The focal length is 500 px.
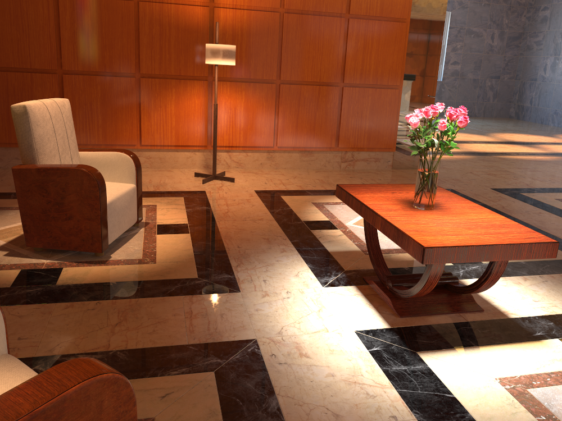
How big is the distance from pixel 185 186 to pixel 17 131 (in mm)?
2129

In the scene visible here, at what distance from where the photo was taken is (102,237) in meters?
3.21

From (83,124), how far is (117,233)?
2568 millimetres

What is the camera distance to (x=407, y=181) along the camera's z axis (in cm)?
593

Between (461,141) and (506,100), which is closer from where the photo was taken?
(461,141)

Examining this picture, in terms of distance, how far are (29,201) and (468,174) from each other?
5.27 m

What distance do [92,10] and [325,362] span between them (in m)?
4.59

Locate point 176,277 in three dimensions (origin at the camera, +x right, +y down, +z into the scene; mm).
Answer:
(-638, 404, 3049)

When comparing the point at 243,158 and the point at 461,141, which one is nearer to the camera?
the point at 243,158

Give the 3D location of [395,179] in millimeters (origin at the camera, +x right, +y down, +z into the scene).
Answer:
(1384, -378, 6011)

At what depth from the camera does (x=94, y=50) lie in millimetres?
5300

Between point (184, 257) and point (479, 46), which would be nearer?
point (184, 257)

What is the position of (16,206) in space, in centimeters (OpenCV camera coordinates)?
(-223, -3, 420)

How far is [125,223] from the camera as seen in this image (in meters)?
3.55

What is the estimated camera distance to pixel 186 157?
233 inches

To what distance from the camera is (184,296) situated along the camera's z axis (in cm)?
281

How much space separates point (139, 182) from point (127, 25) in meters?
2.42

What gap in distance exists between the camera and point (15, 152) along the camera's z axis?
5.47 metres

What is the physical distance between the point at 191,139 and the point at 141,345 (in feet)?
12.5

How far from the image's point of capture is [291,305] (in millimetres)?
2778

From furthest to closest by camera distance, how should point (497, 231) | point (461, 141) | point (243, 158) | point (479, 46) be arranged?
point (479, 46) > point (461, 141) > point (243, 158) > point (497, 231)

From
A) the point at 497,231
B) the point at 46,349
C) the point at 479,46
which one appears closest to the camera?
the point at 46,349

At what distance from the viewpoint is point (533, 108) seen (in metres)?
14.3
